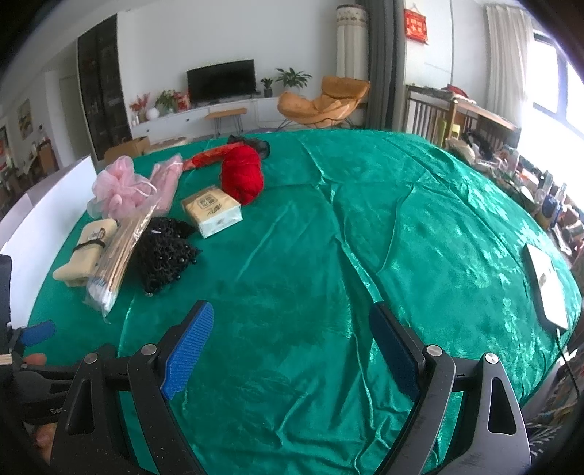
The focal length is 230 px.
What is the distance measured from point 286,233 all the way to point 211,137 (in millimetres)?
2727

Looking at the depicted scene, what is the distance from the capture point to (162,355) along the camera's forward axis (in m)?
0.065

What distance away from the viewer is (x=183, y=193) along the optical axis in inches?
13.00

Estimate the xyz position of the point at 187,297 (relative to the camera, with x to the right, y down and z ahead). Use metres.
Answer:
(-0.093, 0.050, 0.186)

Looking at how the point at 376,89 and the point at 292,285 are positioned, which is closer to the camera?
the point at 292,285

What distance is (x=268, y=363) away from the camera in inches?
5.56

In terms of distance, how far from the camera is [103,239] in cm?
21.5

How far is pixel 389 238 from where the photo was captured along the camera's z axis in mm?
235

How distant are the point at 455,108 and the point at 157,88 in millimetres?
3322

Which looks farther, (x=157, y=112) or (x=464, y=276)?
(x=157, y=112)

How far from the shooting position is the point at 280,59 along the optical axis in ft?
6.857

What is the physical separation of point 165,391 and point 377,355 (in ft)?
0.459

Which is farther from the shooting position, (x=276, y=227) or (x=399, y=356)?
(x=276, y=227)

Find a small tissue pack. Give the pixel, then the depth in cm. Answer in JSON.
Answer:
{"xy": [211, 211], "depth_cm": 24.8}

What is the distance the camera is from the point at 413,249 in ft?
0.724

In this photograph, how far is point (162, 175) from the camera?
33.8 centimetres

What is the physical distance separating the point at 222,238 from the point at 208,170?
21.5 centimetres

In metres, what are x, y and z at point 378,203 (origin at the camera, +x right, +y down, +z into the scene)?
(0.122, -0.052, 0.289)

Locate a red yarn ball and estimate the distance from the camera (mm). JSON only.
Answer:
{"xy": [243, 175], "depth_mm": 274}
